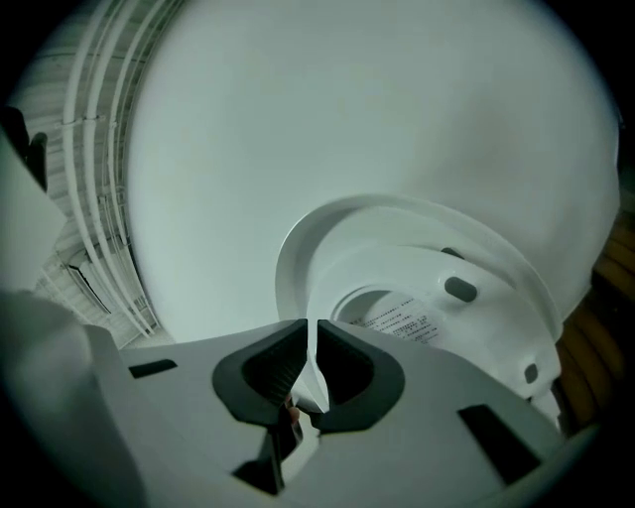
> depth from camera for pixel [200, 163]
Approximately 31.8 cm.
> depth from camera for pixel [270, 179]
Approximately 26.3 cm.
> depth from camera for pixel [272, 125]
Approximately 22.7 cm.
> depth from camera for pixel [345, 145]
Approximately 20.3 cm.
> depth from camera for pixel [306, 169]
Approximately 23.5 cm.
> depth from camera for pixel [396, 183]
Approximately 19.1 cm.
